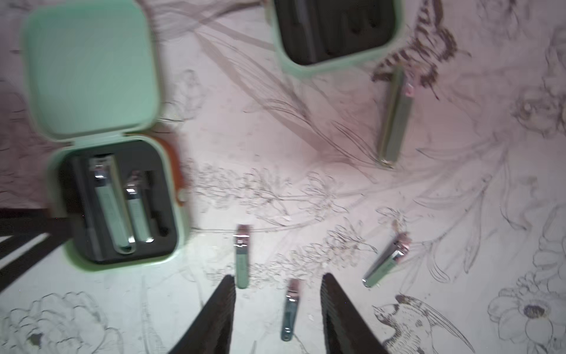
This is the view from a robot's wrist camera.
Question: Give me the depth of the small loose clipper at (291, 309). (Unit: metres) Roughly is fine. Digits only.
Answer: 0.20

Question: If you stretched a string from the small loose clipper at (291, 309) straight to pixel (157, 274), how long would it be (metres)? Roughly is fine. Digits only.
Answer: 0.14

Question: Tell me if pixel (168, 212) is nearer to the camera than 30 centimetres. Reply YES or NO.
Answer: YES

